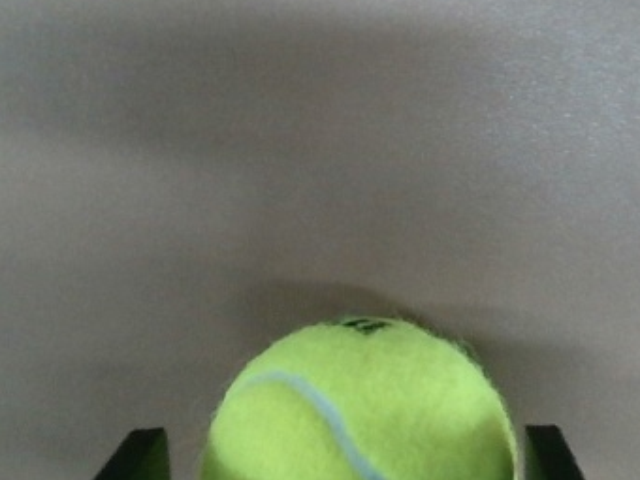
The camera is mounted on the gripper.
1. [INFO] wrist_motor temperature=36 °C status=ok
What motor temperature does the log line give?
36 °C
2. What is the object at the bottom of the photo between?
The two dark gripper tips
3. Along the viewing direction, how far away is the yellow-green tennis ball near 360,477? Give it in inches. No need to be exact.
5
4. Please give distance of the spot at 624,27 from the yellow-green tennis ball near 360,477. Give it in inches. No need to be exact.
5
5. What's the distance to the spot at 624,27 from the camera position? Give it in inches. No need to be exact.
6
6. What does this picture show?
It shows a yellow-green tennis ball on a plain grey surface, with dark gripper tips on either side of it.
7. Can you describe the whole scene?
A fuzzy yellow-green ball with a pale curved seam is partly in view at the bottom of the photo. Two dark gripper tips show at the bottom edge, one on each side of it. The rest of the view is a plain grey surface with soft shadows.
